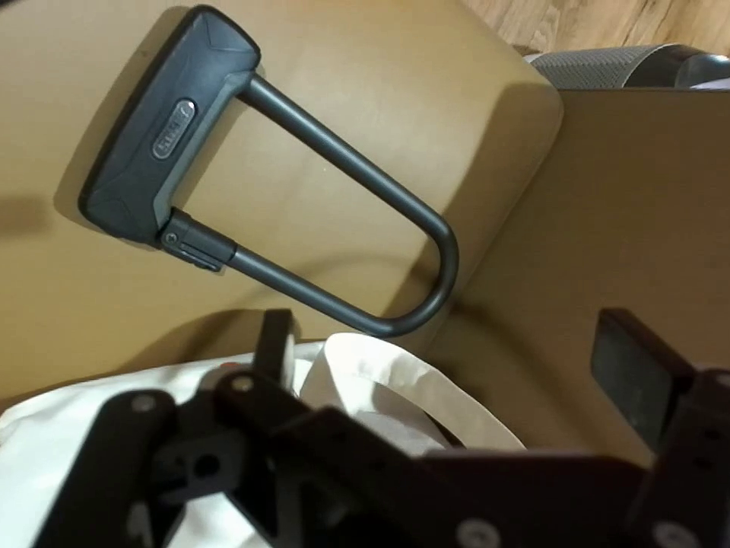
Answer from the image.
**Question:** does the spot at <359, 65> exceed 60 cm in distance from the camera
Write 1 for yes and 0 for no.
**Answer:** 0

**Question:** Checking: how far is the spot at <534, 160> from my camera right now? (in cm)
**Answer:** It's about 48.5 cm away.

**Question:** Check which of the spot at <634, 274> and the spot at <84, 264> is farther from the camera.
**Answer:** Farther: the spot at <634, 274>

